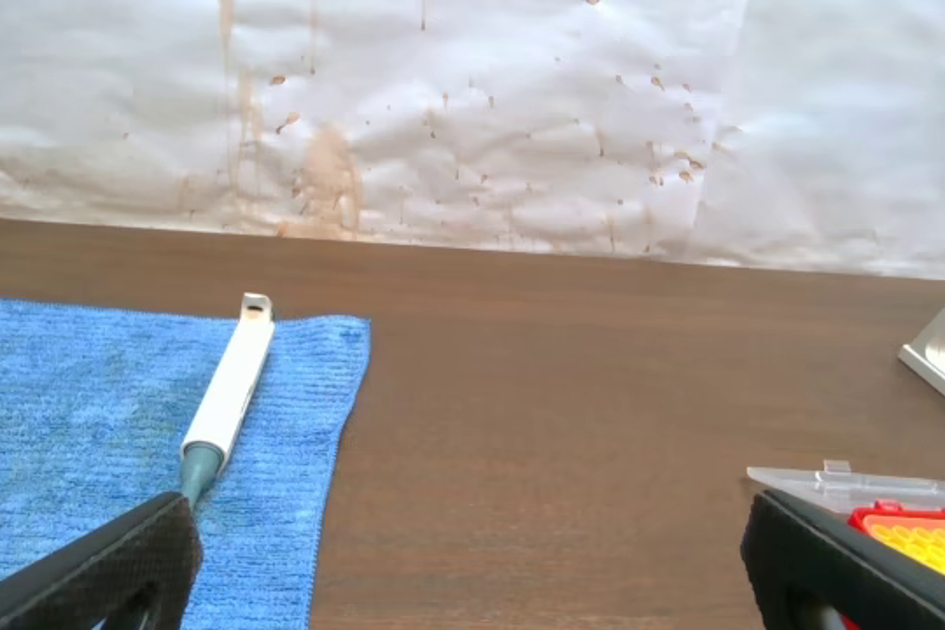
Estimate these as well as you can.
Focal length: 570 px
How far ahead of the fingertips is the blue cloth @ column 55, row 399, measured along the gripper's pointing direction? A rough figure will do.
about 209 mm
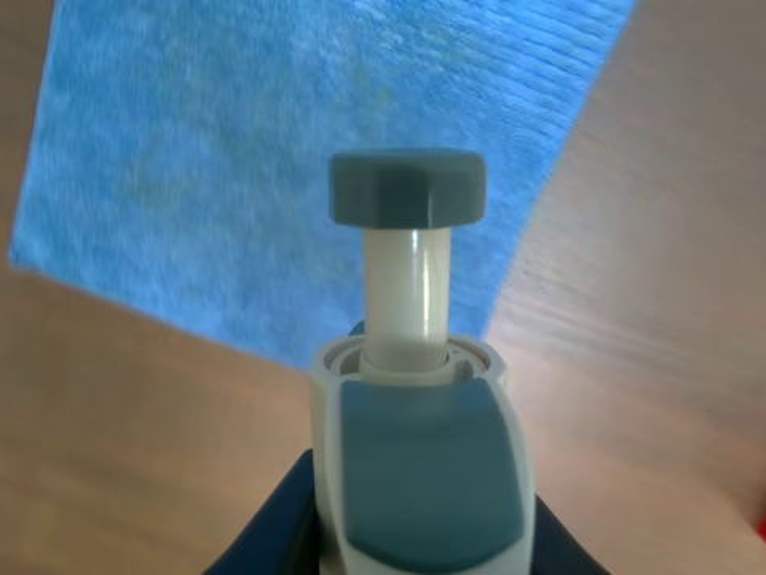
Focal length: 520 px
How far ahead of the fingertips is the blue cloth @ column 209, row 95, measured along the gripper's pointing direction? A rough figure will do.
about 241 mm
